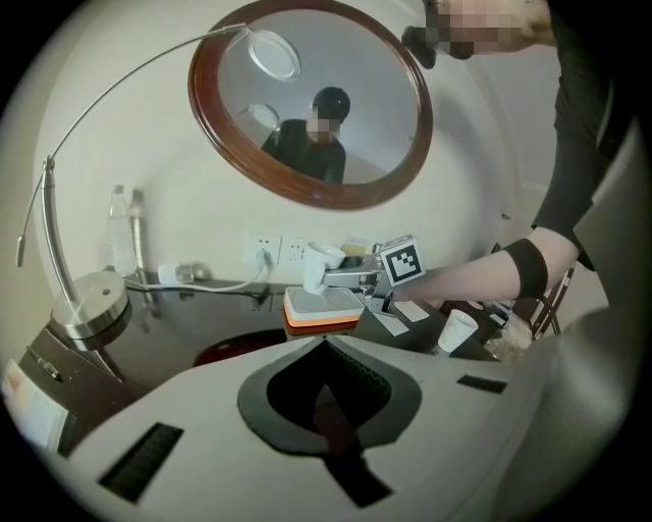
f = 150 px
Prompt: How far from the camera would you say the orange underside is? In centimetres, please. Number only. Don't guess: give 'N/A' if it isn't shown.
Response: 33.1

